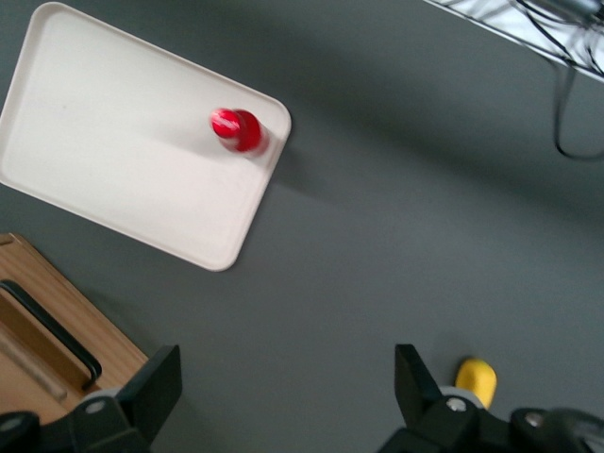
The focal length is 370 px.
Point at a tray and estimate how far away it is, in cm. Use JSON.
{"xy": [108, 139], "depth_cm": 52.4}
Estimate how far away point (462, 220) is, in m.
0.55
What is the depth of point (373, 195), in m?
0.55
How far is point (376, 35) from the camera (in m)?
0.51
